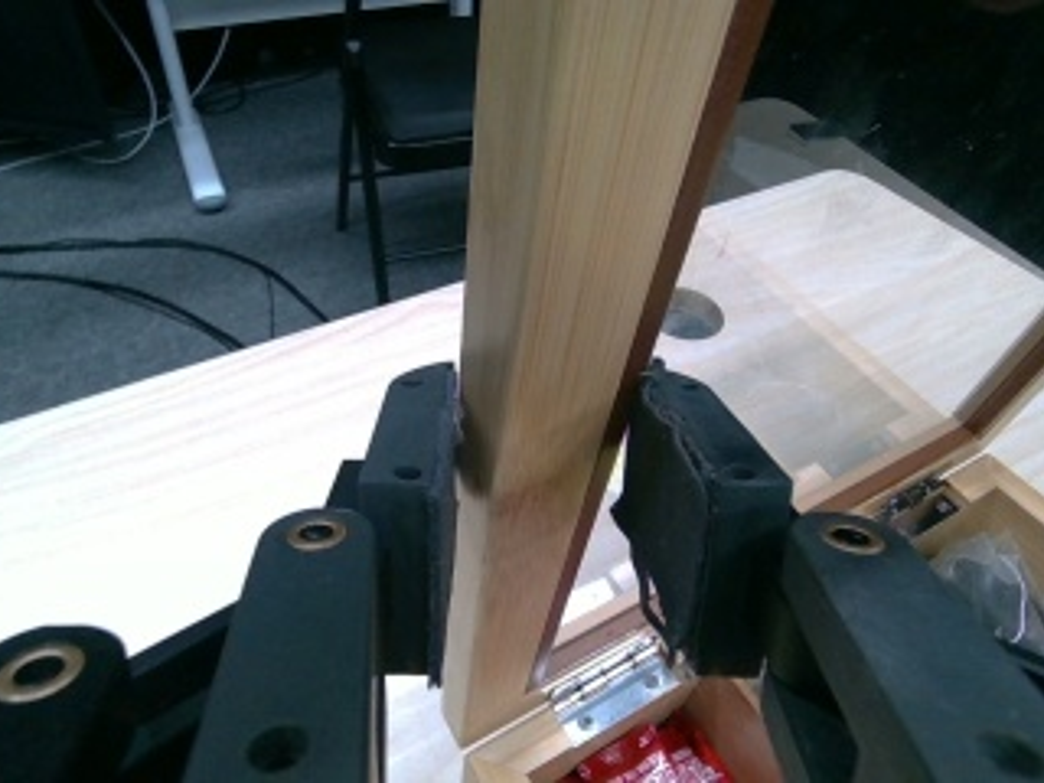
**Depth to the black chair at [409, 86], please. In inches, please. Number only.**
43.2

